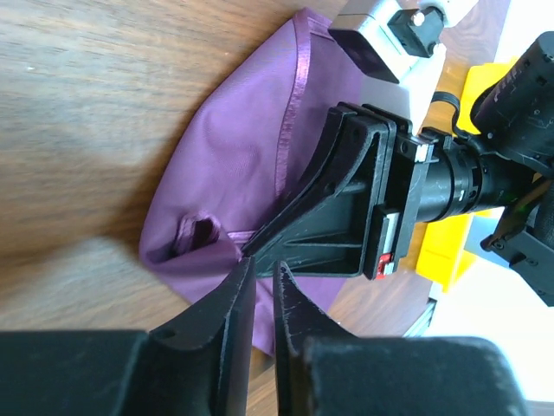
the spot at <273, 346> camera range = 287 mm
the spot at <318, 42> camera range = 225 mm
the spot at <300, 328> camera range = 77 mm
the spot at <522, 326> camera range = 699 mm
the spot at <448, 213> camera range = 225 mm
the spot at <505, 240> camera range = 220 mm
